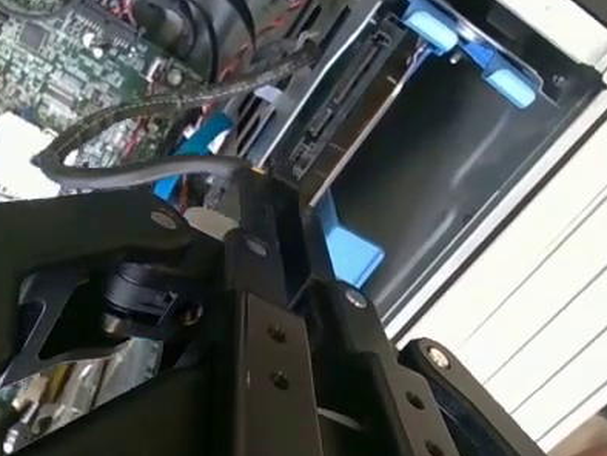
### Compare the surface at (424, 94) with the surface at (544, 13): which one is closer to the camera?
For the surface at (424, 94) versus the surface at (544, 13), closer to the camera is the surface at (544, 13).

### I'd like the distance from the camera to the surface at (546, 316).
The camera sees the surface at (546, 316) at a depth of 43.0 centimeters.

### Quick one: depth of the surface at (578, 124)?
The scene depth at the surface at (578, 124) is 18.9 centimeters.

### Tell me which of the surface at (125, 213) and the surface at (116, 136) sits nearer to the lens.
Comparing the surface at (125, 213) and the surface at (116, 136), the smaller distance from the camera belongs to the surface at (125, 213).

